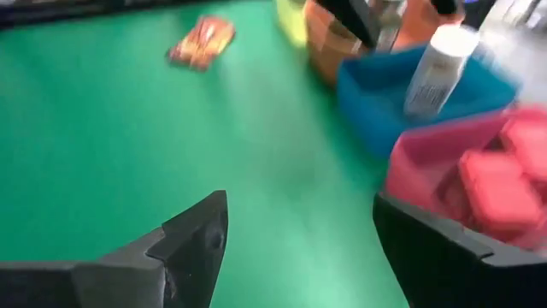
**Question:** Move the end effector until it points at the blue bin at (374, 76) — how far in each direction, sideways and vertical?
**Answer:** 12.3 centimetres right, 2.5 centimetres up

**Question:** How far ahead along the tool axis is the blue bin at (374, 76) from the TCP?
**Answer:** 29.8 centimetres

